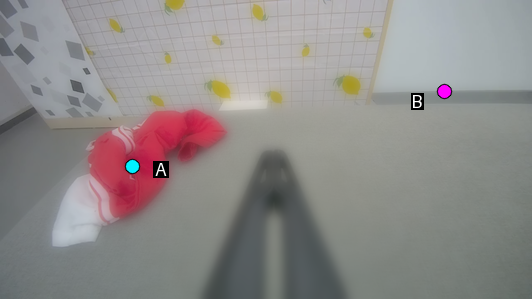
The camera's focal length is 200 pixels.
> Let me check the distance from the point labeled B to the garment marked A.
1.444 m
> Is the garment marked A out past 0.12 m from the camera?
yes
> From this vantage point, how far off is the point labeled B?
Maybe 1.073 m.
